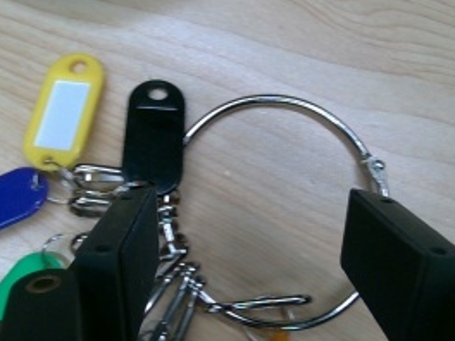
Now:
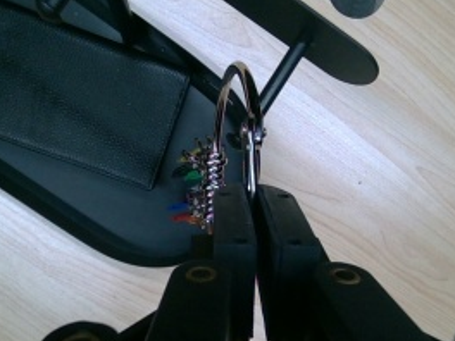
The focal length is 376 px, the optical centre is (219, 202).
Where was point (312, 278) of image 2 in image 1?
on the gripper
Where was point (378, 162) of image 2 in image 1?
out of view
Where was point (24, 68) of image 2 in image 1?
out of view
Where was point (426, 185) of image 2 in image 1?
out of view
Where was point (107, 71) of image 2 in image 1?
out of view
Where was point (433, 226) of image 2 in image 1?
out of view
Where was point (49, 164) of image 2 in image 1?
out of view
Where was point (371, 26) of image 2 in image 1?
out of view
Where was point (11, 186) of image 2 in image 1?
out of view
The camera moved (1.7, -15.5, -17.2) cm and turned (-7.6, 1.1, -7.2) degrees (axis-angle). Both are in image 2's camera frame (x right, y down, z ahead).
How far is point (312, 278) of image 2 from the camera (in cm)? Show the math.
In image 1: it moves with the camera, so can't triangulate
Depth: about 7.5 cm
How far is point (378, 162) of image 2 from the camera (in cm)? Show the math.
In image 1: out of view, so can't triangulate
Depth: about 31.3 cm
